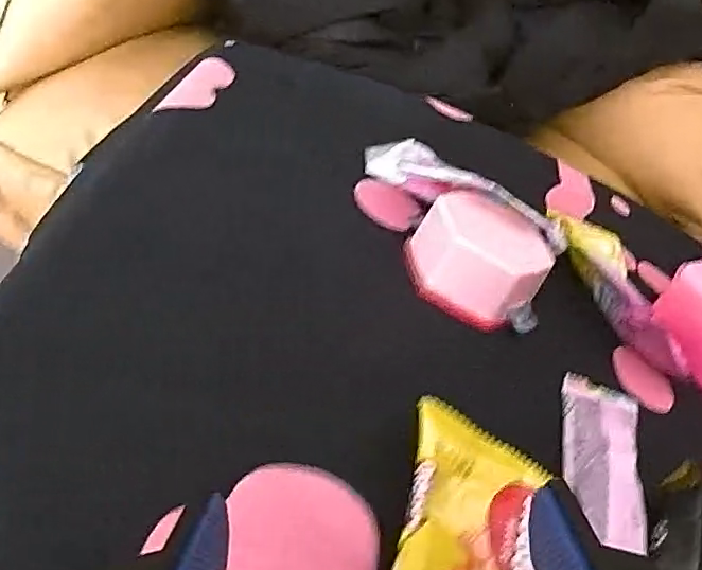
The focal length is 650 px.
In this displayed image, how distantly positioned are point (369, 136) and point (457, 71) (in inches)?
5.76

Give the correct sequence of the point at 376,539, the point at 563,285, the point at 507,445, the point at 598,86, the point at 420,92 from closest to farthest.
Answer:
the point at 376,539
the point at 507,445
the point at 563,285
the point at 420,92
the point at 598,86

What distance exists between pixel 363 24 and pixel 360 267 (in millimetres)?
312

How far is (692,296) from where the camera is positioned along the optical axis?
1.110 ft

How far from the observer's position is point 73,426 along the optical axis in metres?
0.181

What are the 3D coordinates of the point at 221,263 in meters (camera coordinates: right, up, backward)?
(-0.053, 0.009, -0.263)

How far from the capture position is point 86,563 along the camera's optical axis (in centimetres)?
15.1

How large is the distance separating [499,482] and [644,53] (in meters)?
0.485

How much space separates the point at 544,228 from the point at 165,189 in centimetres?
18.4

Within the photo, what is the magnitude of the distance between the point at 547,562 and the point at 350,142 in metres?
0.317

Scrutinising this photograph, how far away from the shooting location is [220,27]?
58.3 cm

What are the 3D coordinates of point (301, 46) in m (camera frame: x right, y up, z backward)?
(-0.043, 0.205, -0.532)

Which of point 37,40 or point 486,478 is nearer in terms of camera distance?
point 486,478

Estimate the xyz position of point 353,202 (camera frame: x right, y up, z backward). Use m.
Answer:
(0.001, 0.043, -0.336)

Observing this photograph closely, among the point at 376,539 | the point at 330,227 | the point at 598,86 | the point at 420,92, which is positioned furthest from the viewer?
the point at 598,86

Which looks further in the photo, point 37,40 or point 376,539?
point 37,40

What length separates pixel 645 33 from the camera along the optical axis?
0.517 meters

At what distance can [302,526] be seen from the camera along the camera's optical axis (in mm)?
186

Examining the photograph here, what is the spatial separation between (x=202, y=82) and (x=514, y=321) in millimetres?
231

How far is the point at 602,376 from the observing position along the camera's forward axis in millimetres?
308

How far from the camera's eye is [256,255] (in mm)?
275

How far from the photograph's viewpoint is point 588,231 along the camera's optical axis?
0.384 meters

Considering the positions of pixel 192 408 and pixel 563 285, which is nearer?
pixel 192 408
